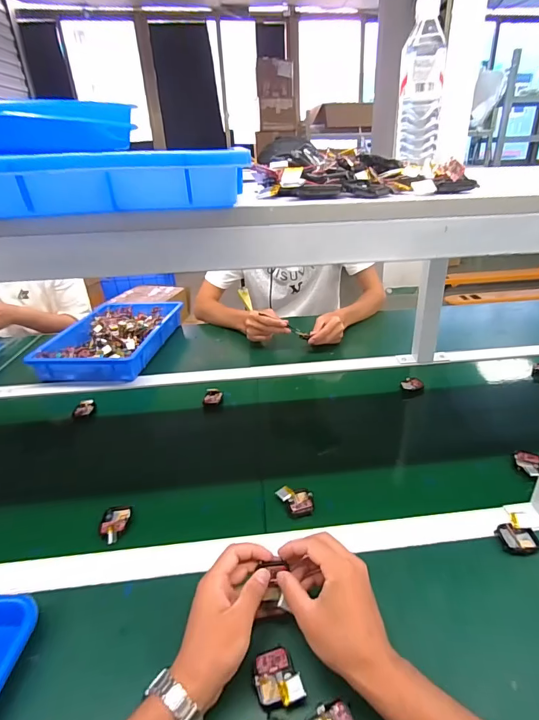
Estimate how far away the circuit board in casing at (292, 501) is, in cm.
55.9
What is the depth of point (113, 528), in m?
0.522
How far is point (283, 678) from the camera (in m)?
0.366
